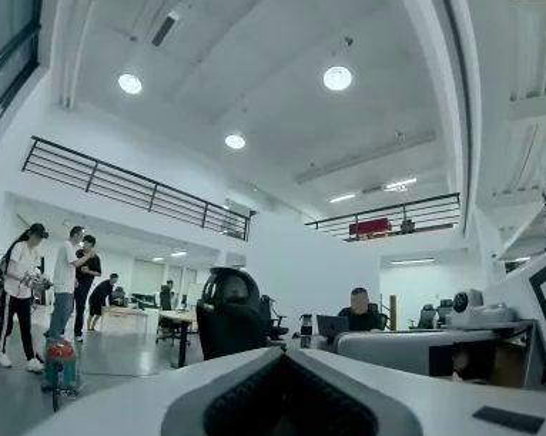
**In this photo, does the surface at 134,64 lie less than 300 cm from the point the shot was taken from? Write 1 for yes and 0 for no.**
0

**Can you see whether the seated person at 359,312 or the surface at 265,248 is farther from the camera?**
the surface at 265,248

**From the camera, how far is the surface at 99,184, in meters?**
~4.285 m

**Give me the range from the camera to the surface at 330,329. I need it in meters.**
~1.731 m

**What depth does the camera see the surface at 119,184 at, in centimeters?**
~463.0 cm

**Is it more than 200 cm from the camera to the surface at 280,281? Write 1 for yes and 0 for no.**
1

